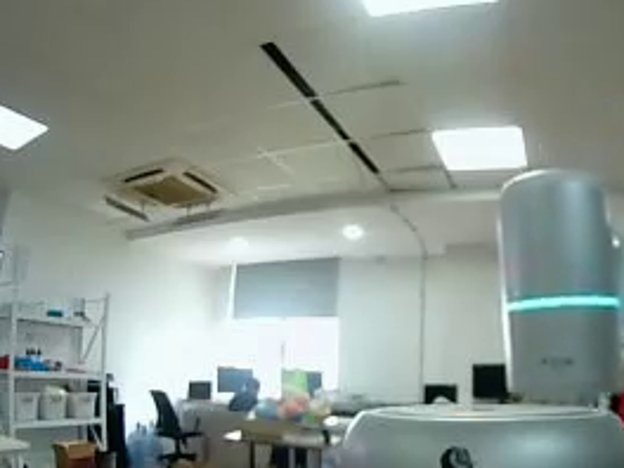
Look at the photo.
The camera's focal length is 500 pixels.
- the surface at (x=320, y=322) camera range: 5324 millimeters
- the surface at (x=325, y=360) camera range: 5172 millimeters
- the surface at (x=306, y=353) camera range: 5285 millimeters
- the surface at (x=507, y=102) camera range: 2799 millimeters
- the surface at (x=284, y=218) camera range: 4817 millimeters
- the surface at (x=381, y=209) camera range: 4513 millimeters
